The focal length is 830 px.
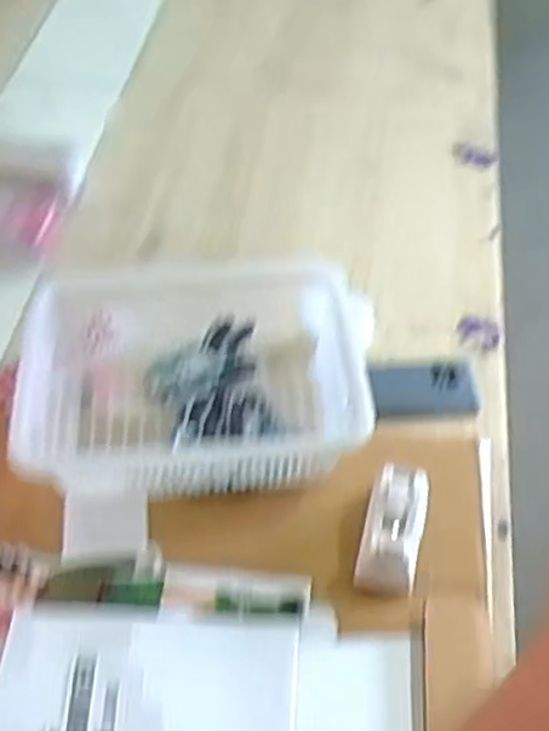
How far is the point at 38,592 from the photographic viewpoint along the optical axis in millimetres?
789

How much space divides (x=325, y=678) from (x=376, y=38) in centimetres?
133.4

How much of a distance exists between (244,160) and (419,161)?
0.26m

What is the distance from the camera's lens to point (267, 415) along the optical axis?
35.86 inches

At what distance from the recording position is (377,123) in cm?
130.0

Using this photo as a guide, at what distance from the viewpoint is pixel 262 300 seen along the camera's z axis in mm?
970

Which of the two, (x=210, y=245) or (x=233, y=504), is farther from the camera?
(x=210, y=245)

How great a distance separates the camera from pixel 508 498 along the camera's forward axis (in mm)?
869

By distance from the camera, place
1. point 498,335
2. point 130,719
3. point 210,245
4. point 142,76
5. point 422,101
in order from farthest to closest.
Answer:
point 142,76, point 422,101, point 210,245, point 498,335, point 130,719

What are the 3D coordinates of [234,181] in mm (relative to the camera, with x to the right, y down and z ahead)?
(-58, -267, 1225)

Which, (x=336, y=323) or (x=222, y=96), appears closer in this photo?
(x=336, y=323)

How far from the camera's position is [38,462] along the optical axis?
2.575 ft

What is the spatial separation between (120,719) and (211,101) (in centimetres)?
95.6

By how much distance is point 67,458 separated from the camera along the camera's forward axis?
77.9 cm

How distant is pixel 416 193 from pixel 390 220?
56 mm

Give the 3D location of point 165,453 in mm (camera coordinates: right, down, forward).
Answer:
(-104, 85, 783)

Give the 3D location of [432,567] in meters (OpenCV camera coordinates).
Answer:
(0.158, 0.203, 0.816)

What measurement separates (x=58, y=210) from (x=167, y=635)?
65.8 cm

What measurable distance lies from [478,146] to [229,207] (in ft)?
1.27

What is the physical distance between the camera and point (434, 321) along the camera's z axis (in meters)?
1.18

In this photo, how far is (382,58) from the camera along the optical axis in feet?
4.51

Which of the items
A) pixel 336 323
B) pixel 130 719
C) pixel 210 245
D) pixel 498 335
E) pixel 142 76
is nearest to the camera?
pixel 130 719

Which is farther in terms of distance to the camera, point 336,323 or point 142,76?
point 142,76
